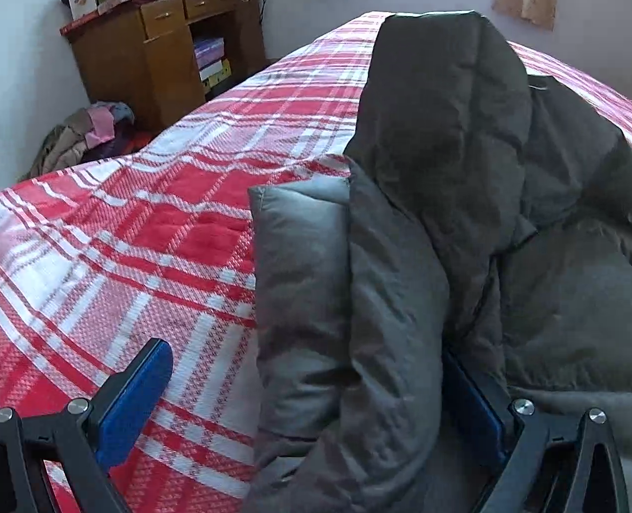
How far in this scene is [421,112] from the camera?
0.292 feet

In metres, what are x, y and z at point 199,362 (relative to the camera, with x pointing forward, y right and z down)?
(0.113, -0.046, 0.043)

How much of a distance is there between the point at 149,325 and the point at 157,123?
1446 mm

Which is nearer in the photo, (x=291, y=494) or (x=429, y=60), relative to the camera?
(x=291, y=494)

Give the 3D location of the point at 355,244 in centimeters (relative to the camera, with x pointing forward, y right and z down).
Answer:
(9.2, 1.2, -0.4)

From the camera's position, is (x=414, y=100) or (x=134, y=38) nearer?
(x=414, y=100)

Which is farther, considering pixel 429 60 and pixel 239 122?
pixel 239 122

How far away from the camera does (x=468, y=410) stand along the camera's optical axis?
7.2 centimetres

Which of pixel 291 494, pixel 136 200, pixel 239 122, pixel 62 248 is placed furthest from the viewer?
pixel 239 122

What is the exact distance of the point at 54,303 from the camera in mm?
121

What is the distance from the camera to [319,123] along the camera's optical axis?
229mm

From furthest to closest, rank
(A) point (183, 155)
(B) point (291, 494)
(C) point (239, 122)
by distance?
1. (C) point (239, 122)
2. (A) point (183, 155)
3. (B) point (291, 494)

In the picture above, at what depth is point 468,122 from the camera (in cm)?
8.4

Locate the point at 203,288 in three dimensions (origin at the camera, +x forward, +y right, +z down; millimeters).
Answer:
(135, -52, 15)

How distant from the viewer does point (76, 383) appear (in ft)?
0.325

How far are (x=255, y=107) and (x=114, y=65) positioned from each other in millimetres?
1358

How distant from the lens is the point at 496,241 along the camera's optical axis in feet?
0.286

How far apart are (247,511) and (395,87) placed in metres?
0.142

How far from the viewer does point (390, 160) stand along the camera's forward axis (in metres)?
0.101

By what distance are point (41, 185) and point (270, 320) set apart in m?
0.344

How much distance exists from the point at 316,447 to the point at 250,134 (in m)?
0.221

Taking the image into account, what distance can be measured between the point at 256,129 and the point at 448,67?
0.600ft

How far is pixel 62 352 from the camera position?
0.348 ft
